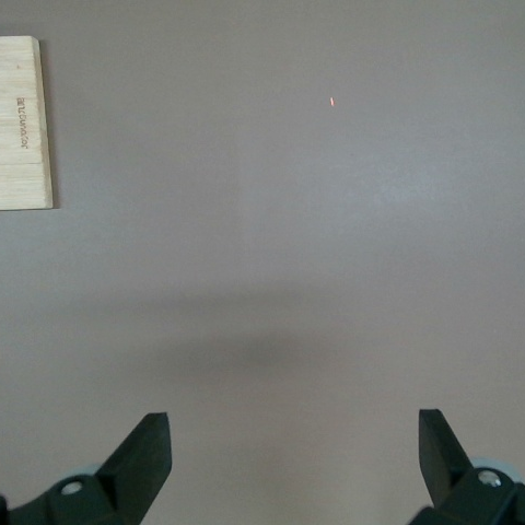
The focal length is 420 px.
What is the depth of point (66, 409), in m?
0.645
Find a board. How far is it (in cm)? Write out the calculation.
Position in the image: (10, 164)
Endpoints: (11, 36), (11, 209)
Apparent span = 209 - 36 = 173 px
True span ≈ 23.9 cm
Depth = focal length × true span / apparent span = 420 × 23.9 / 173 = 58.0 cm
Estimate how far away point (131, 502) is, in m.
0.122
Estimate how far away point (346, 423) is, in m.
0.642
